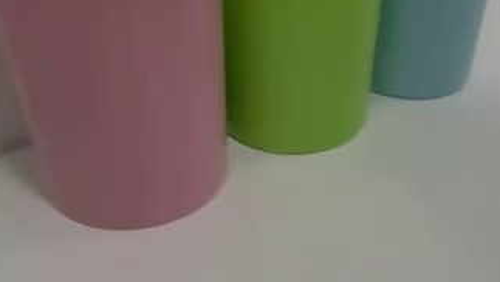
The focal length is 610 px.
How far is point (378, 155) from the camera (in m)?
0.566
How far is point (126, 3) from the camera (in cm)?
36.3
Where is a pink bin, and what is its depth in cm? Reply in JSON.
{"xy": [113, 64], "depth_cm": 38.4}
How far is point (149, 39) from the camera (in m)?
0.384
